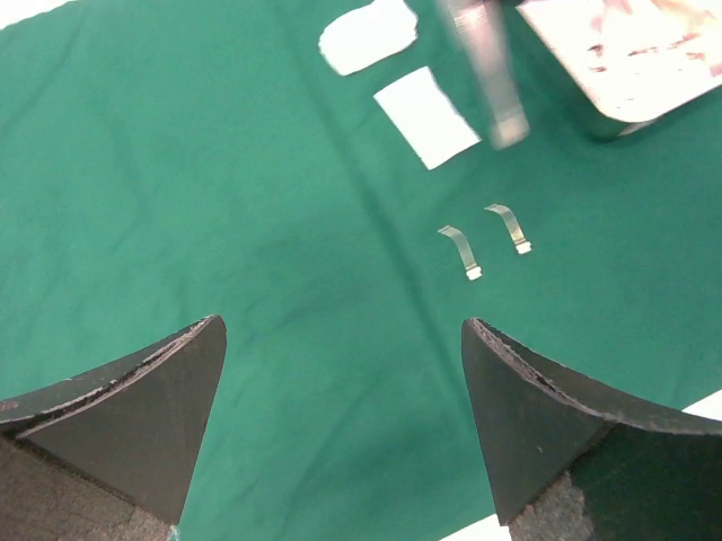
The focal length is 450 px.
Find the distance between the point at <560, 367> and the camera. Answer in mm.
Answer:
99 millimetres
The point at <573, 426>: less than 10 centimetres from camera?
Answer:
yes
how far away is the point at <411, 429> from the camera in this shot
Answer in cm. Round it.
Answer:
34 centimetres
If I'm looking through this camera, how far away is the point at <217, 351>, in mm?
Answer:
141 millimetres
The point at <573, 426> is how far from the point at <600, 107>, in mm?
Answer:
377 millimetres
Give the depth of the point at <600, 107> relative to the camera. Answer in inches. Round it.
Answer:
14 inches
